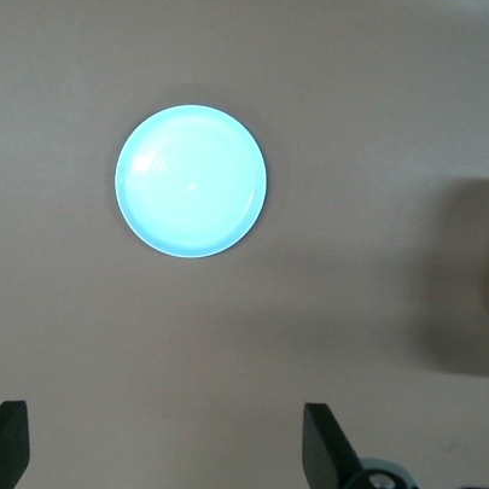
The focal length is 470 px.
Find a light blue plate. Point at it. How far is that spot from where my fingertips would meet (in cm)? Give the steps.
Where the fingertips would meet: at (165, 429), depth ≈ 16.4 cm
Light blue plate: at (188, 169), depth ≈ 58.5 cm
Forward = object depth - fingertip depth = 58.5 - 16.4 = 42.1 cm
Right of the fingertips ≈ 0.3 cm
Down from the fingertips ≈ -16.6 cm
Straight-line distance = sqrt(forward^2 + right^2 + down^2) = sqrt(42.1^2 + 0.3^2 + (-16.6)^2) = 45.3 cm
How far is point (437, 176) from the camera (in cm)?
58.7
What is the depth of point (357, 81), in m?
0.575
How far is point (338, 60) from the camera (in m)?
0.572
